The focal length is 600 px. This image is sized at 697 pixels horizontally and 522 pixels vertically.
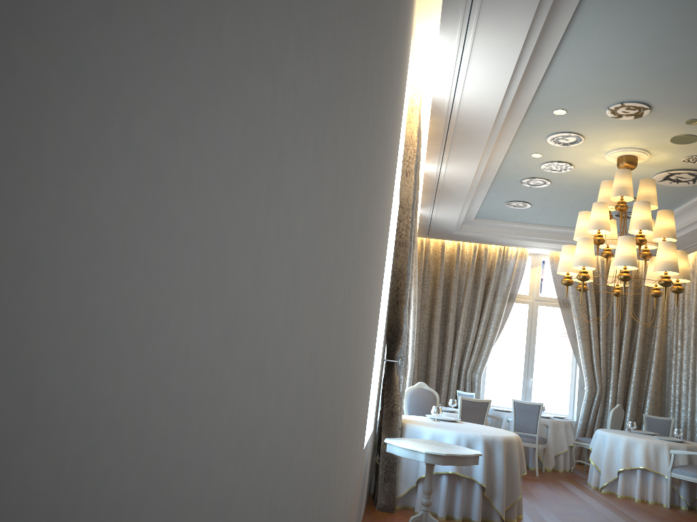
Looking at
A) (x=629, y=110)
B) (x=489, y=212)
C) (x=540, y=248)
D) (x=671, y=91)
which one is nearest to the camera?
(x=671, y=91)

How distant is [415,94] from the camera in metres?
5.97

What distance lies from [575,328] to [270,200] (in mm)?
11960

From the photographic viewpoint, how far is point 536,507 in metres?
6.93

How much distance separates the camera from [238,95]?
689 millimetres

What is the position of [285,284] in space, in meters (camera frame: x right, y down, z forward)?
(-0.11, 0.04, 1.06)

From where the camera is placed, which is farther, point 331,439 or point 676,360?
point 676,360

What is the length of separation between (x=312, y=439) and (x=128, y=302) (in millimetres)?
1217

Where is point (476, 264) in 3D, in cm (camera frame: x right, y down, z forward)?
(265, 8, 1245)

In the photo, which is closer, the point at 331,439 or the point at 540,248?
the point at 331,439

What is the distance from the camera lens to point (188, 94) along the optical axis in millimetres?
546

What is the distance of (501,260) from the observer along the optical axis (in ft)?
40.3

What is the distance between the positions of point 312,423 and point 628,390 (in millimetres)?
11776

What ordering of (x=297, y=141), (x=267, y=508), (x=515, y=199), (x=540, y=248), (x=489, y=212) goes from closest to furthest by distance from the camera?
(x=297, y=141)
(x=267, y=508)
(x=515, y=199)
(x=489, y=212)
(x=540, y=248)

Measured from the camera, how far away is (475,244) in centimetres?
1241

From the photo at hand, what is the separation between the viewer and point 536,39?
4.86 metres

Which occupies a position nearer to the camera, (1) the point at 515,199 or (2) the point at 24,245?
(2) the point at 24,245

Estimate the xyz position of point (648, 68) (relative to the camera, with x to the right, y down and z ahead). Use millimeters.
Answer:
(2719, -1744, 5473)

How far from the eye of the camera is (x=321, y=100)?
3.96ft

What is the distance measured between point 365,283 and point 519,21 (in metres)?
2.82

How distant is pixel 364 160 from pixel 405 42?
2.16 m

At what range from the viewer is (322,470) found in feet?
6.29

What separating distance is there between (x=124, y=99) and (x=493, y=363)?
749 inches
